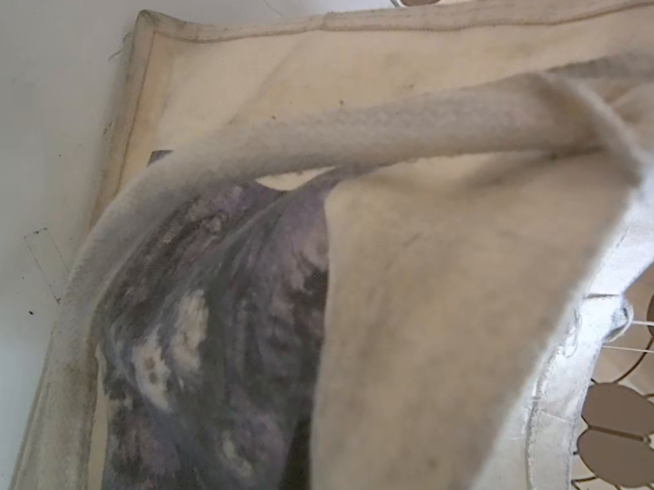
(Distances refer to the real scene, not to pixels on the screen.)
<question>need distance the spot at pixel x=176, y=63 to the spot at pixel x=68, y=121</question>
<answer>about 7.7 cm</answer>
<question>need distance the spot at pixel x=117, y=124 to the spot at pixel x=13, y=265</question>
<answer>about 9.7 cm</answer>
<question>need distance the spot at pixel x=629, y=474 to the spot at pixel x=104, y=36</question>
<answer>about 93.2 cm</answer>
